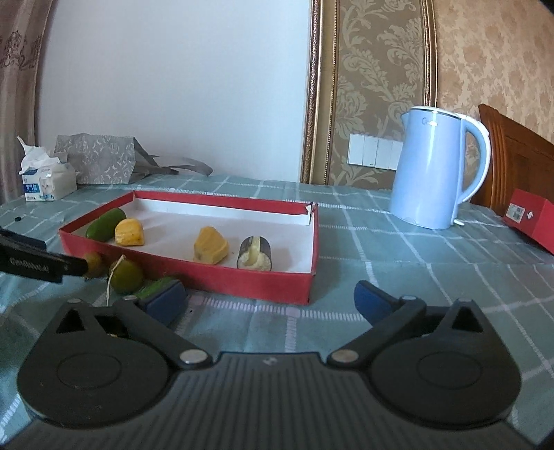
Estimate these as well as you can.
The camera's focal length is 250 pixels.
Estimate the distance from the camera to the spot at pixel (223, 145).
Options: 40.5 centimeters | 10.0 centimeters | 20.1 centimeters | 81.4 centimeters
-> 81.4 centimeters
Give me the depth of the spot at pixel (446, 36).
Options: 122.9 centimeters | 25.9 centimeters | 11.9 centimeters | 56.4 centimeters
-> 56.4 centimeters
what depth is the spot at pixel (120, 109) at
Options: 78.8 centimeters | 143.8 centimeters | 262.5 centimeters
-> 78.8 centimeters
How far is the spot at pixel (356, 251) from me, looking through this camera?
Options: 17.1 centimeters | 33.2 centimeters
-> 33.2 centimeters
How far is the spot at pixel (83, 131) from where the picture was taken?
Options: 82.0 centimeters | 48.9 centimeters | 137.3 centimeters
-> 82.0 centimeters
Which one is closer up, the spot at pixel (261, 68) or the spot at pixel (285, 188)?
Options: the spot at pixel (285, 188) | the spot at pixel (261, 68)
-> the spot at pixel (285, 188)
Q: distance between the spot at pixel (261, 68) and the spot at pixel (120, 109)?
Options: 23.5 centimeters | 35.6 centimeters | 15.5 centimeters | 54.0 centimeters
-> 54.0 centimeters
